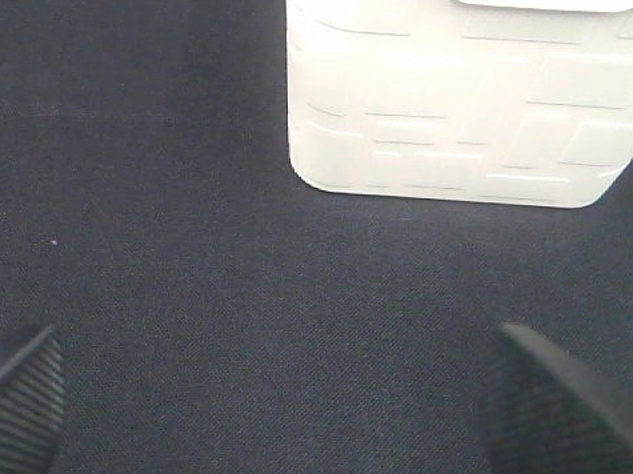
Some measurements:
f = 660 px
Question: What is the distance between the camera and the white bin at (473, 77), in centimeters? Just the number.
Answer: 35.3

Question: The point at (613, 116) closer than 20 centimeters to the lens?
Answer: No

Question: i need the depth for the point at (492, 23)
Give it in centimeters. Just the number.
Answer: 32.1

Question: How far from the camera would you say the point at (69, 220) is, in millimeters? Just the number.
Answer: 427

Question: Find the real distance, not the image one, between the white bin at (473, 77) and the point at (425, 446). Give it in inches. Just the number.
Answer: 7.7

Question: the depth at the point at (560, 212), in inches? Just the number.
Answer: 18.3

